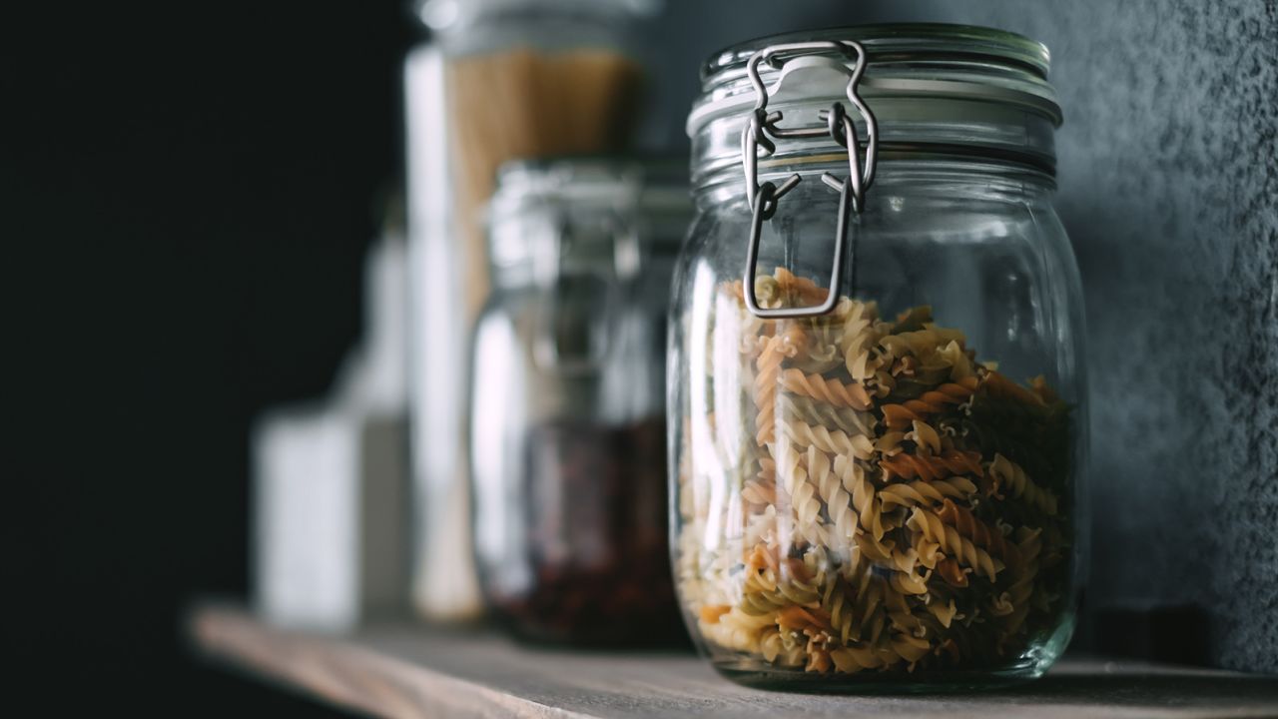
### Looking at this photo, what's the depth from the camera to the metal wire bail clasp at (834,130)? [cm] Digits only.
54

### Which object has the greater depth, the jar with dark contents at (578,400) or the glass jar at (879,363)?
jar with dark contents

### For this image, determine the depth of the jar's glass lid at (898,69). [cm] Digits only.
55

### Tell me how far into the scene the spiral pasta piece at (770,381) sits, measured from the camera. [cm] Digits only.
54

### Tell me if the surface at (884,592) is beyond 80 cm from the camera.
No.

